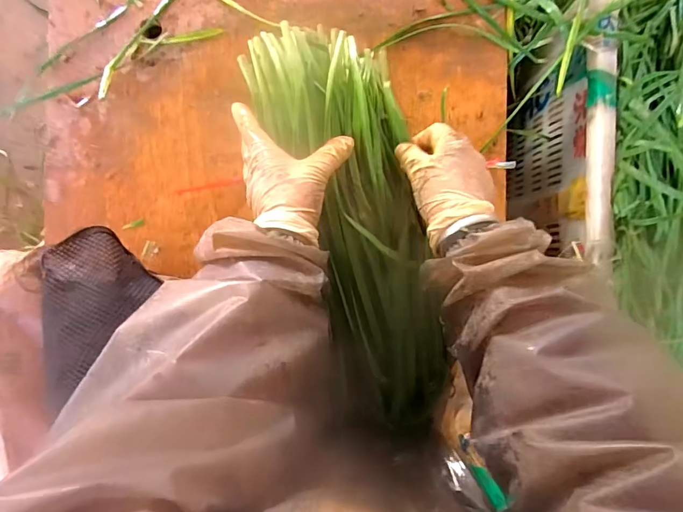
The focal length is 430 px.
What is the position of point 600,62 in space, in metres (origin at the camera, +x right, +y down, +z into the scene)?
(0.299, -0.223, 0.497)

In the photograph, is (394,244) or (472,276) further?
(394,244)

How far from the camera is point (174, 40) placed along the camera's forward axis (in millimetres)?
481

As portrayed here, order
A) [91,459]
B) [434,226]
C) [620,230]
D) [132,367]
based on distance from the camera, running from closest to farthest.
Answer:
[91,459] < [132,367] < [434,226] < [620,230]

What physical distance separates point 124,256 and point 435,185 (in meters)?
0.279

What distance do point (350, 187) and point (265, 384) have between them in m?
0.207

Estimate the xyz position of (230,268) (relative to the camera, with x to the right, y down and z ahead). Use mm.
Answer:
(-85, 10, 330)

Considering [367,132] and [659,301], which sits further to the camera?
[659,301]

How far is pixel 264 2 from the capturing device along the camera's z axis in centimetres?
49.2

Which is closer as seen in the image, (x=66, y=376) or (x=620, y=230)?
(x=66, y=376)

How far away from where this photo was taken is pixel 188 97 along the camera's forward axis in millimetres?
482

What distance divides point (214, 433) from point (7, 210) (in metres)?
0.758

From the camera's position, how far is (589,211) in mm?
505

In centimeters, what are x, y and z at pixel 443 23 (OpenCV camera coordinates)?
(12.1, -27.7, 51.3)

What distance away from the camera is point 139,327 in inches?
12.07

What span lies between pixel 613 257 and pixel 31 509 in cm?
55.9

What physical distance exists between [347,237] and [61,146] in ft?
1.070

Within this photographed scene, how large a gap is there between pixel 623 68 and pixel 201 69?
48.4cm

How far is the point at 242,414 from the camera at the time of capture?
28.0 cm

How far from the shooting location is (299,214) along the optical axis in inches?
14.18

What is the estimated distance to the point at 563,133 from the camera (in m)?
0.591

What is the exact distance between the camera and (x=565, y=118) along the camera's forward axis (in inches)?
23.09

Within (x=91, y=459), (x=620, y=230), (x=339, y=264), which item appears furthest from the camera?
(x=620, y=230)
